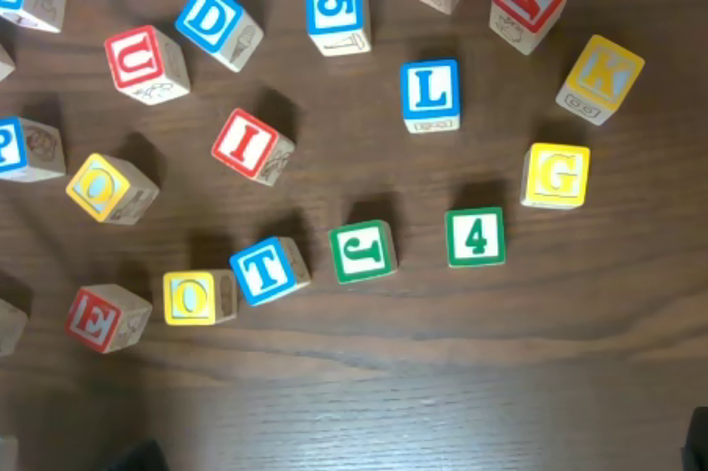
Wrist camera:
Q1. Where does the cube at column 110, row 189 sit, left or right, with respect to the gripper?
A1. left

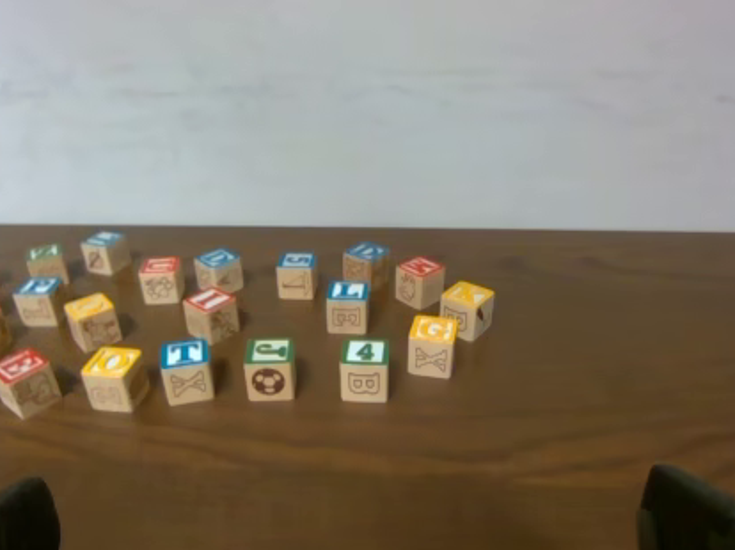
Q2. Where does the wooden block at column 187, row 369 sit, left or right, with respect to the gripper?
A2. left

